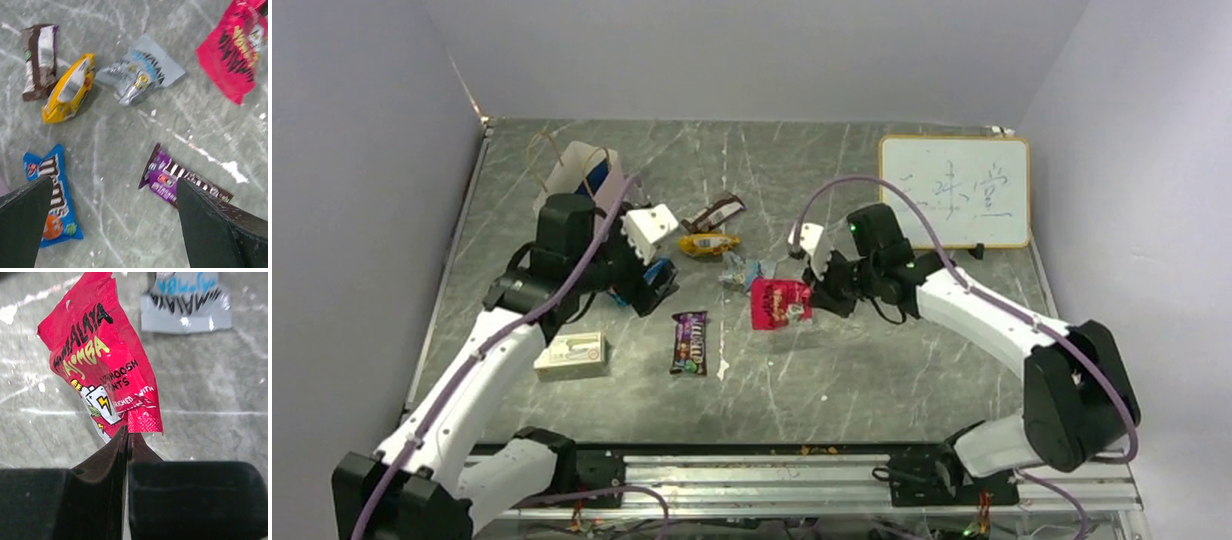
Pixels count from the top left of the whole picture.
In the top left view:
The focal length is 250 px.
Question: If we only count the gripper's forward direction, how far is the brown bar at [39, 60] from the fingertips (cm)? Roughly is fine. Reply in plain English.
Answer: Close to 24 cm.

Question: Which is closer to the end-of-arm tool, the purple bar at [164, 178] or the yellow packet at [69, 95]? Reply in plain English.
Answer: The closer one is the purple bar.

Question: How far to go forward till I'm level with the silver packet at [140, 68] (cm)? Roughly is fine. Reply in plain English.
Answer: 21 cm or so.

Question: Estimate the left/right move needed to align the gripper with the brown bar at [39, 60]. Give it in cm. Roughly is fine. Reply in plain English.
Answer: Roughly 12 cm left.

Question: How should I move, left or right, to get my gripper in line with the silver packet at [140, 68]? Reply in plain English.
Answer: Right, that's it.

